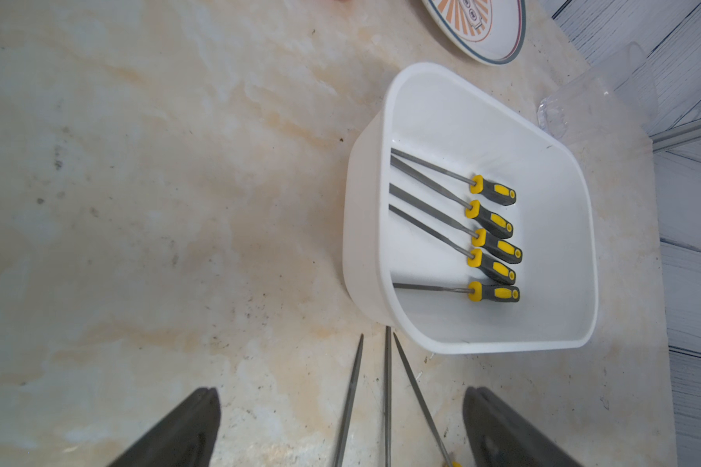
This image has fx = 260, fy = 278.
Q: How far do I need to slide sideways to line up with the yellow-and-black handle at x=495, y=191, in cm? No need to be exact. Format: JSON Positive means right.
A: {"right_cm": 16}
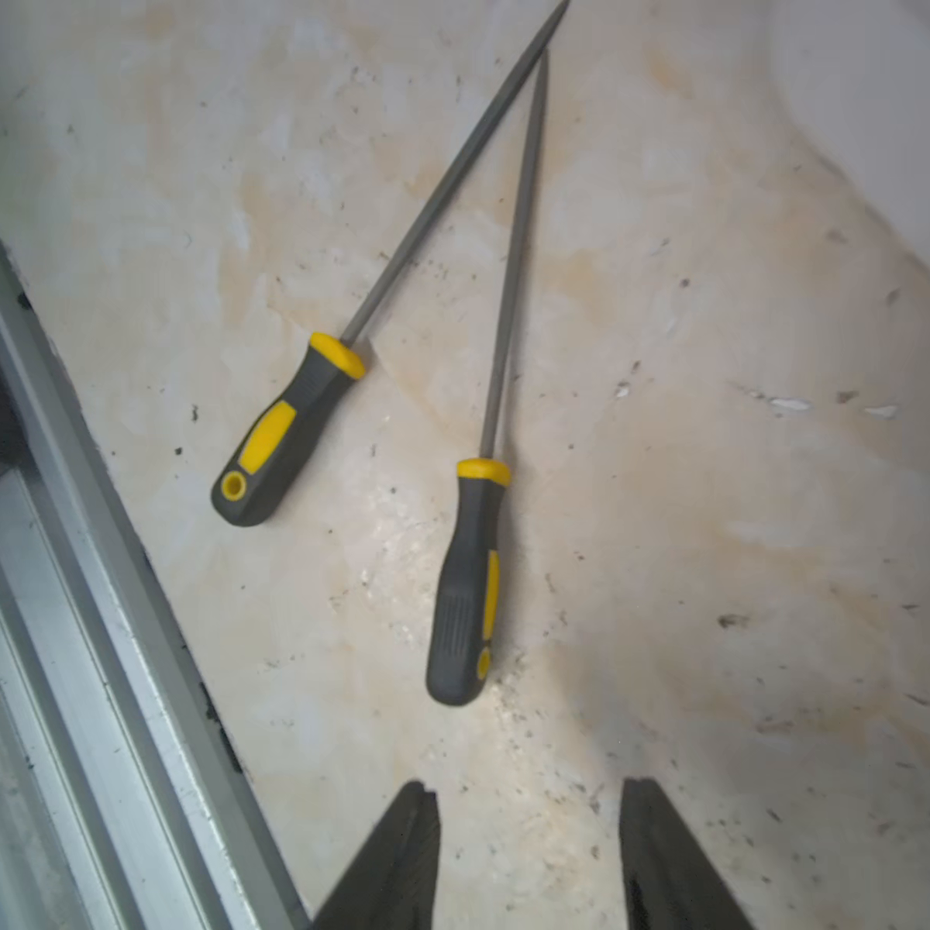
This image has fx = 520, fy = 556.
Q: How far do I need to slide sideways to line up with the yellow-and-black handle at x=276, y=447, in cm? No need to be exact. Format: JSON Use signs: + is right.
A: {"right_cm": -8}
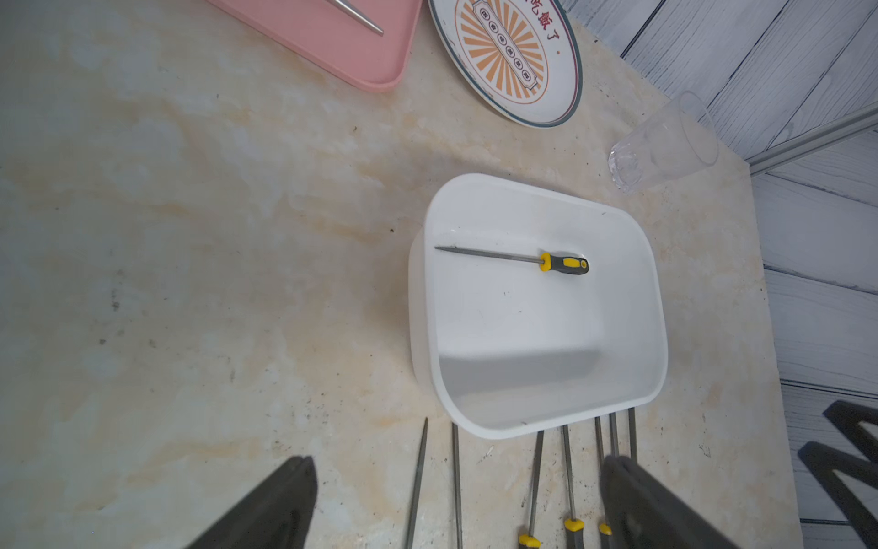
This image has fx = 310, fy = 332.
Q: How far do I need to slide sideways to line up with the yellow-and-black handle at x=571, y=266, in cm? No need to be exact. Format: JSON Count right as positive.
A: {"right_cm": 13}
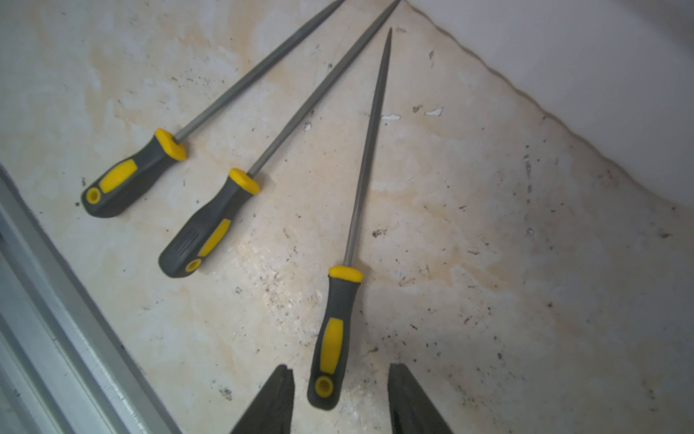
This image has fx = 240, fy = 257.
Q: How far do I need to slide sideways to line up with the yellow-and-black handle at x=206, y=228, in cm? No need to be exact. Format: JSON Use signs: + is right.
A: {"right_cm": -7}
